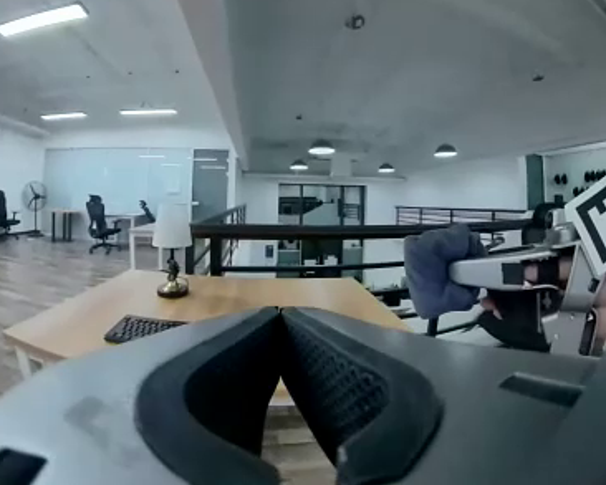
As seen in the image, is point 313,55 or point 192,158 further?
point 192,158

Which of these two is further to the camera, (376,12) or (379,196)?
(379,196)

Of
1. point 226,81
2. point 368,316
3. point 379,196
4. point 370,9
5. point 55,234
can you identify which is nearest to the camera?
point 368,316

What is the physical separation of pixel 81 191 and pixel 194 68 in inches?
148.96

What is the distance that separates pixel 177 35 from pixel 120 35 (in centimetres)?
89.2

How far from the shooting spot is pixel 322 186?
24.847 ft

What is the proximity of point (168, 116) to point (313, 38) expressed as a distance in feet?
12.673

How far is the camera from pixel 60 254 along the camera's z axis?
11.214ft

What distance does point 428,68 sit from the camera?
3.262 m

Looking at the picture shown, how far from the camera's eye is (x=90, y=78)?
308.5 centimetres

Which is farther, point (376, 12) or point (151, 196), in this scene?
point (151, 196)

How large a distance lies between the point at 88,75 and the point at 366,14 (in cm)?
492.1

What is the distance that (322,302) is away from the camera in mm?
998

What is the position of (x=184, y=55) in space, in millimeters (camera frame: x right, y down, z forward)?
(-1902, -2987, 3030)

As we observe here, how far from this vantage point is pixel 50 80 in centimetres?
269.6

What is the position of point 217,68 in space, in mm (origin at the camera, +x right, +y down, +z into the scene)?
(-613, -1260, 1469)

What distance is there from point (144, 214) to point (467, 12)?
6.470 metres

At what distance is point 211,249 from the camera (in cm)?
126.0

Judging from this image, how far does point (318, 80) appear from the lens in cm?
366.5

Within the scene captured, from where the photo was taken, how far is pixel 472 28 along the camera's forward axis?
2210mm

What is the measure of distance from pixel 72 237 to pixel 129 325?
19.441 feet

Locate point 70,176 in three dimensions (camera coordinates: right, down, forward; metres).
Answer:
(-5.277, -1.255, 4.152)

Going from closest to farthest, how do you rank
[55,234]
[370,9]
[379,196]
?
[370,9]
[55,234]
[379,196]
